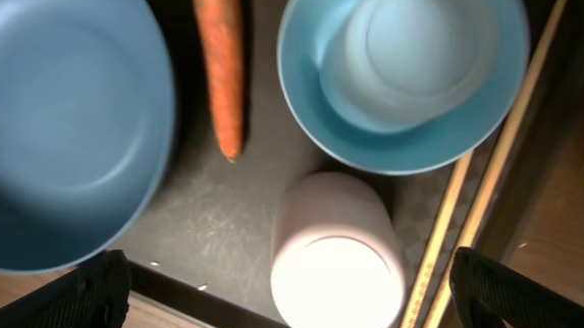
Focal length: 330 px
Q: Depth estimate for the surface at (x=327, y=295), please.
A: 139 millimeters
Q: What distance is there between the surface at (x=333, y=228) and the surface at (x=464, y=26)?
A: 92 millimeters
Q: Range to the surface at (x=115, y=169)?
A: 226 millimeters
